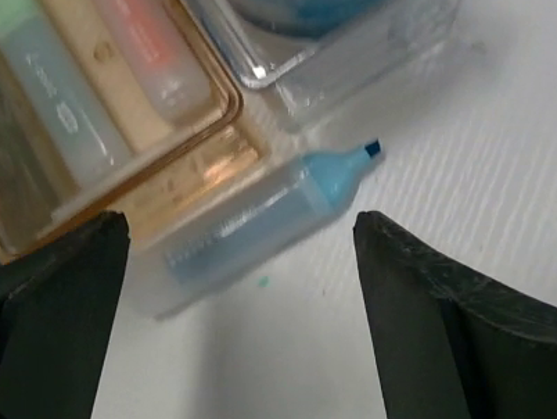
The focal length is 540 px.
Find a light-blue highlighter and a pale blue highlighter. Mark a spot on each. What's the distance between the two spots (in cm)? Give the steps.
Light-blue highlighter: at (92, 146), depth ≈ 19.7 cm
Pale blue highlighter: at (311, 189), depth ≈ 19.0 cm
Difference in the image plane ≈ 8.0 cm
Depth difference = 19.7 - 19.0 = 0.7 cm
Total distance = √(difference in the image plane² + depth difference²) = √(8.0² + 0.7²) = 8.0 cm
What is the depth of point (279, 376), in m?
0.191
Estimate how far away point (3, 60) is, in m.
0.204
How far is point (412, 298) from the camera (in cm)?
9.3
